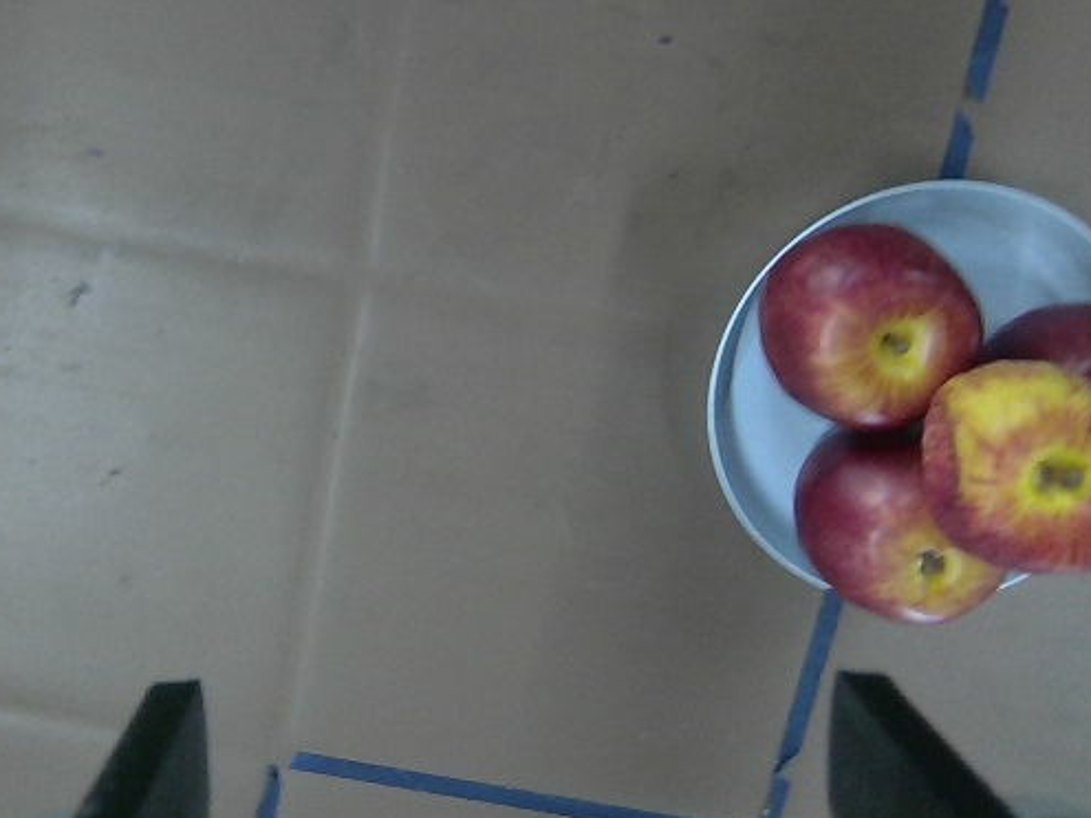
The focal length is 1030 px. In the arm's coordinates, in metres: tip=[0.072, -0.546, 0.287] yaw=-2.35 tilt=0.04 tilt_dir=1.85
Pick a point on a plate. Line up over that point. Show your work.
Plate: at (1021, 254)
Spot straight below the gripper: (478, 369)
Error right in the picture: about 0.226 m
Error up in the picture: about 0.046 m
Picture right, in the arm's axes = (cos(yaw), sin(yaw)) = (cos(-2.35), sin(-2.35)) = (-0.703, -0.711)
Picture up, in the arm's axes = (-sin(yaw), cos(yaw)) = (0.711, -0.703)
Move = error right * picture right + error up * picture up = 0.226 * (-0.703, -0.711) + 0.046 * (0.711, -0.703) = (-0.126, -0.193) m
Goal = tip + move = (0.072, -0.546) + (-0.126, -0.193) = (-0.054, -0.739) m
Distance to move = sqrt((-0.126)^2 + (-0.193)^2) = 0.230 m
Lined up before the move (within 0.02 m)? 0.230 >= 0.02, so no
